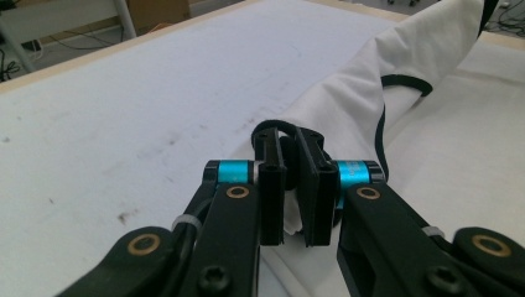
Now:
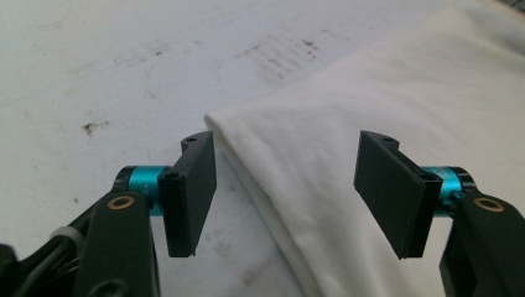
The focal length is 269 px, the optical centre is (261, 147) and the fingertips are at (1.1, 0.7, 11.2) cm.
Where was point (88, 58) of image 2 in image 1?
[117, 158]
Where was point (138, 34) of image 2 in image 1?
[154, 129]
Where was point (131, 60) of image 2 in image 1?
[151, 153]
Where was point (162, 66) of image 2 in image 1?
[176, 153]
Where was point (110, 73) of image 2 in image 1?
[136, 167]
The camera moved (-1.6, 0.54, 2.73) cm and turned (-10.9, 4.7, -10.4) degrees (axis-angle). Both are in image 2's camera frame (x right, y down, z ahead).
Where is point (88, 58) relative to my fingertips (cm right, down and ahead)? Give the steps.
Match in image 1: (117, 158)
Lens distortion: small
Without the rotation = (117, 158) rotated by (10.9, -4.7, 10.4) degrees = (89, 76)
Disparity in y = 76 - 58 = 18 px
Pixels from centre = 76 - 147 = -71 px
Depth = (focal length · move down - pixels from centre · move ahead) / disparity = (269 · 0.54 - (-71) · 2.73) / 18 = (145.26 - (-193.83)) / 18 = 339.09 / 18 = 18.8 cm
Right of the camera = (x - centre x) · depth / focal length = (88 - 261) · 18.8 / 269 = -12.1 cm
Down from the camera = (y - centre y) · depth / focal length = (58 - 147) · 18.8 / 269 = -6.2 cm
Offset = (right, down, depth) - fingertips = (-12.1, -6.2, 18.8) - (1.1, 0.7, 11.2) = (-13.2, -6.9, 7.6) cm
Between the fingers? no
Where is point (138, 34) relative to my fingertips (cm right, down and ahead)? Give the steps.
Match in image 1: (154, 129)
Lens distortion: small, but there's too little parallax to triangulate reliably
Depth ≈ 20.3 cm
Right of the camera ≈ -9.4 cm
Down from the camera ≈ -8.7 cm
Offset = (right, down, depth) - fingertips = (-9.4, -8.7, 20.3) - (1.1, 0.7, 11.2) = (-10.5, -9.4, 9.1) cm
Between the fingers? no
